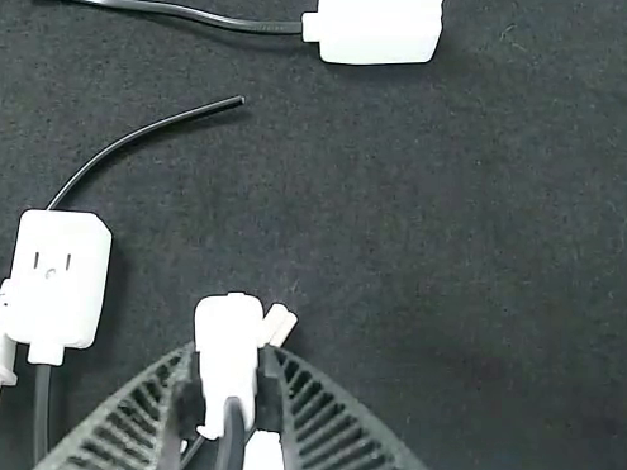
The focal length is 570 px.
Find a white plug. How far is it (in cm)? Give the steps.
Position in the image: (384, 27)
Edge pixels: (303, 28), (441, 28)
Span in the image = 441 - 303 = 138 px
Actual span: about 5.7 cm
Depth = focal length * actual span / span in the image = 570 * 5.7 / 138 = 23.5 cm
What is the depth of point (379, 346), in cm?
21.3
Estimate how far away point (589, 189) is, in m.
0.227
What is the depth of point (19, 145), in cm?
24.8
